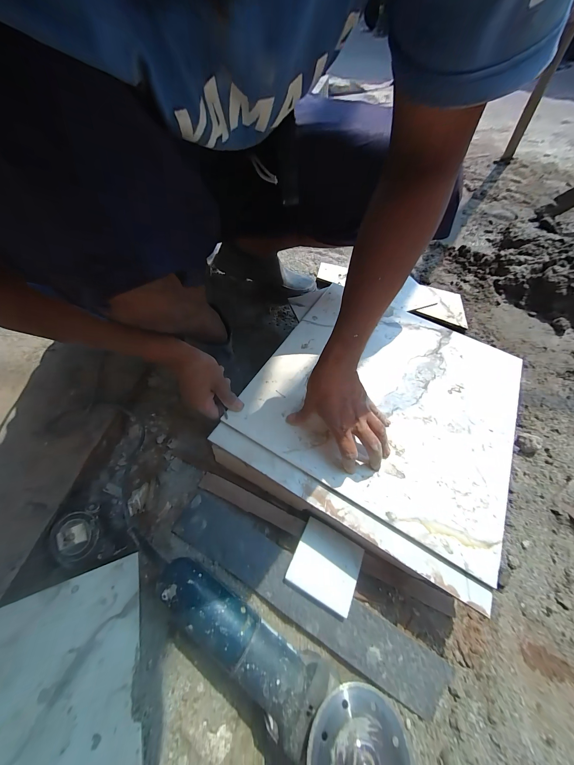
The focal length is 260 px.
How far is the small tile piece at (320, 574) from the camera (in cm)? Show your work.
Edges: (310, 517), (346, 618)
True size ≈ 14.8 cm
Size in the image = √((346 - 310)² + (618 - 517)²) = 107 px
Distance from the camera = focal length · true size / size in the image = 260 · 14.8 / 107 = 36.0 cm
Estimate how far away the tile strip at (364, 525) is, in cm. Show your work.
Edges: (210, 436), (491, 611)
True size ≈ 43.7 cm
Size in the image = √((491 - 210)² + (611 - 436)²) = 331 px
Distance from the camera = focal length · true size / size in the image = 260 · 43.7 / 331 = 34.3 cm
